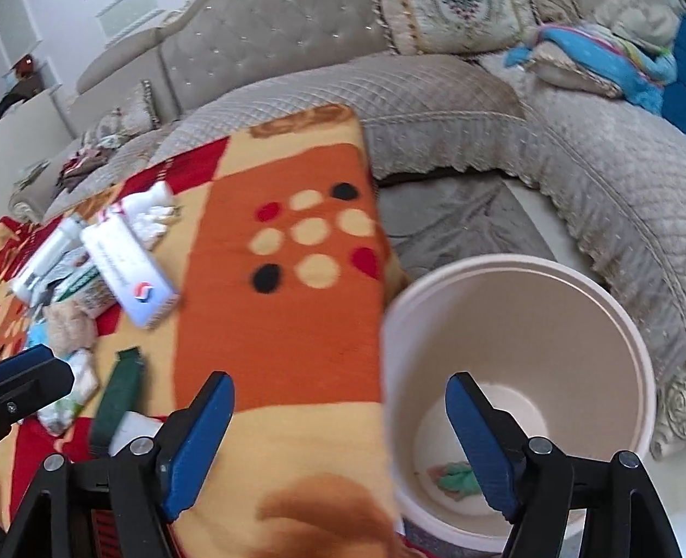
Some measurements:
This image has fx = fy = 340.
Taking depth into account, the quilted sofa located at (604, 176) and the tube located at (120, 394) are 866 millimeters apart.
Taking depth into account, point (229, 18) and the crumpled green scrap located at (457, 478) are 1778 millimeters apart.
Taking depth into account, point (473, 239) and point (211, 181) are 745 millimeters apart.
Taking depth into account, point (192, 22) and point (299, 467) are 1842 millimeters apart.
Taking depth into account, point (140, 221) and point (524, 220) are 992 millimeters apart.
